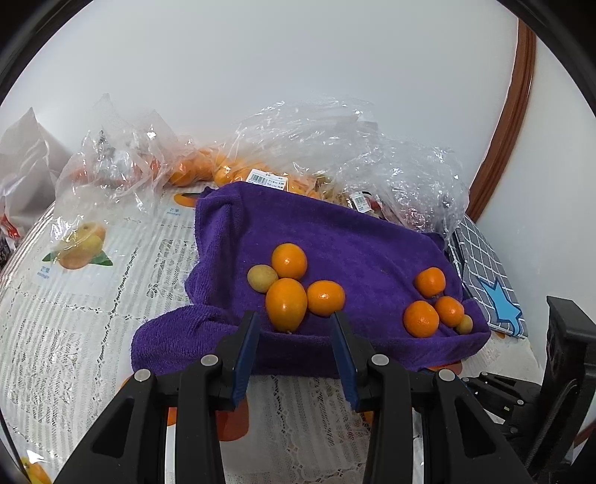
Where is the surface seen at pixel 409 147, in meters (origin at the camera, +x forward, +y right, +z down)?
(0.326, 0.199, -0.189)

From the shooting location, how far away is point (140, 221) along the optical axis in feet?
0.69

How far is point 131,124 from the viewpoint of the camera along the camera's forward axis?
199 mm

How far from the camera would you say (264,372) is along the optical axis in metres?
0.14

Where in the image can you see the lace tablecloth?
(93, 316)

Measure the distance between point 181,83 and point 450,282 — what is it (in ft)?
1.72

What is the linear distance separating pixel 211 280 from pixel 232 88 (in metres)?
0.32

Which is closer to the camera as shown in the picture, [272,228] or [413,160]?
[272,228]

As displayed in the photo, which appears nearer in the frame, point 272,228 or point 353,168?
point 272,228

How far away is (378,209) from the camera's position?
0.36m

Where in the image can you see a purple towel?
(335,238)

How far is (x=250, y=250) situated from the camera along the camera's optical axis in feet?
0.76

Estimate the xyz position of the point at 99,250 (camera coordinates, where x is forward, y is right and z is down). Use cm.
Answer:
(16.3, -19.0, -0.6)

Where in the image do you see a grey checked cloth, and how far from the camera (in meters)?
(484, 275), 0.351 meters

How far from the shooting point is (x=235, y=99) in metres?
0.30

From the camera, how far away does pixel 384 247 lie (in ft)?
1.06

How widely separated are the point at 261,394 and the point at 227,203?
0.18 m

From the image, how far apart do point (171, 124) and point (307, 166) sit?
25.3cm

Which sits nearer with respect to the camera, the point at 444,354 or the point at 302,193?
the point at 444,354

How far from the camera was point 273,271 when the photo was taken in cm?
19.0

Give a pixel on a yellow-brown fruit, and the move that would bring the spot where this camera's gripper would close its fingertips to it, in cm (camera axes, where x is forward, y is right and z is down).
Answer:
(261,277), offset (5.3, -2.6, -1.8)
